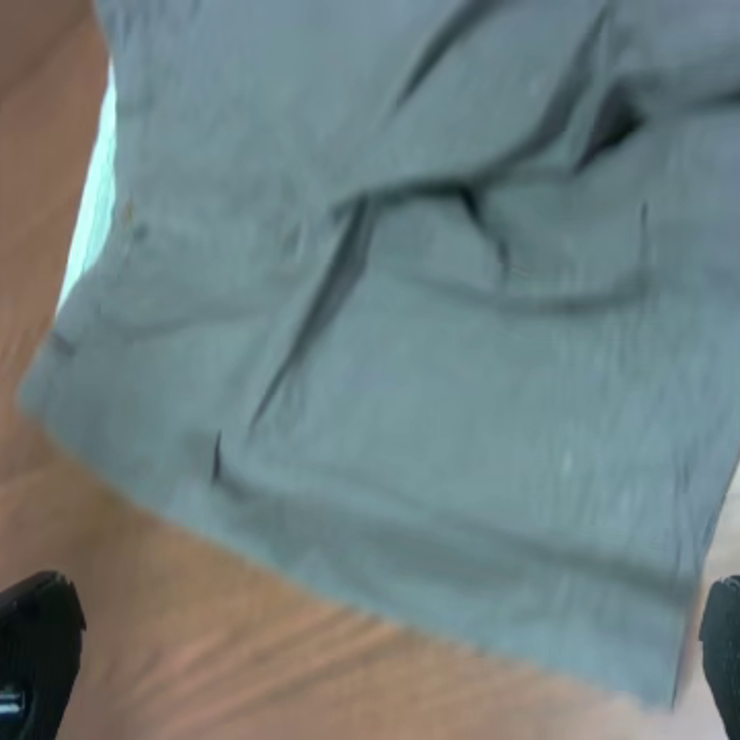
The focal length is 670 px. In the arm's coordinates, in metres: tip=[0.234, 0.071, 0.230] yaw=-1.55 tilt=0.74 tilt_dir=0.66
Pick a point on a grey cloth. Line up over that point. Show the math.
Grey cloth: at (408, 356)
Going straight down, the gripper lands at: (646, 509)
Error right in the picture: about -0.125 m
Error up in the picture: about 0.081 m
Picture right, in the arm's axes = (cos(yaw), sin(yaw)) = (cos(-1.55), sin(-1.55)) = (0.021, -1.000)
Picture up, in the arm's axes = (-sin(yaw), cos(yaw)) = (1.000, 0.021)
Move = error right * picture right + error up * picture up = -0.125 * (0.021, -1.000) + 0.081 * (1.000, 0.021) = (0.078, 0.127) m
Goal = tip + move = (0.234, 0.071) + (0.078, 0.127) = (0.312, 0.198) m
Distance to move = sqrt(0.078^2 + 0.127^2) = 0.149 m
Lined up to begin with (within 0.02 m)? 0.149 >= 0.02, so no
